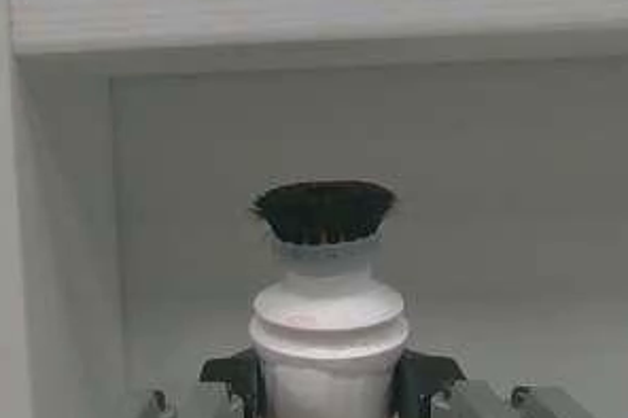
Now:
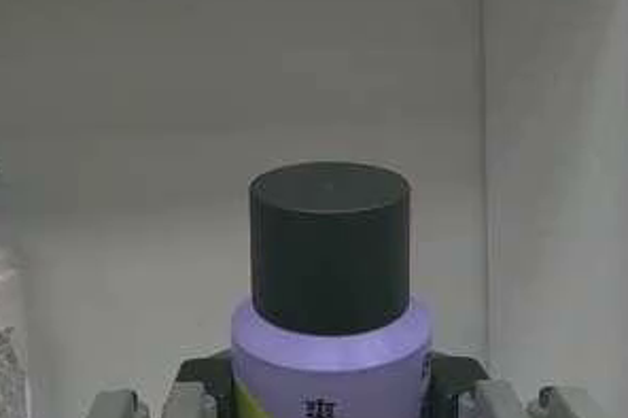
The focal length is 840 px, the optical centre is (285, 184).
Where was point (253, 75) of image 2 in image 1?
[618, 156]
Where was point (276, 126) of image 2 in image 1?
out of view
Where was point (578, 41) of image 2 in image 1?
out of view
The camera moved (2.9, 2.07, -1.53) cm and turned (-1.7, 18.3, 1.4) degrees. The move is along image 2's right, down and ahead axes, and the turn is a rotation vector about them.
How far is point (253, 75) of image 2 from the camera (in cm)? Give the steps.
Same point in image 1: (618, 156)
Lens distortion: small
Corrected for the turn = (618, 156) rotated by (1.7, -18.3, -1.4) degrees = (333, 129)
Disparity in x = 333 - 253 = 80 px
Pixels from centre = 333 - 285 = 48 px
Depth = (focal length * move right - pixels from centre * move ahead) / disparity = (840 * 2.9 - 48 * (-1.53)) / 80 = (2436 - (-73.44)) / 80 = 2509.44 / 80 = 31.4 cm
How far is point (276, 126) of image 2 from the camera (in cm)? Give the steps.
Same point in image 1: out of view, so can't triangulate
Depth ≈ 31.2 cm
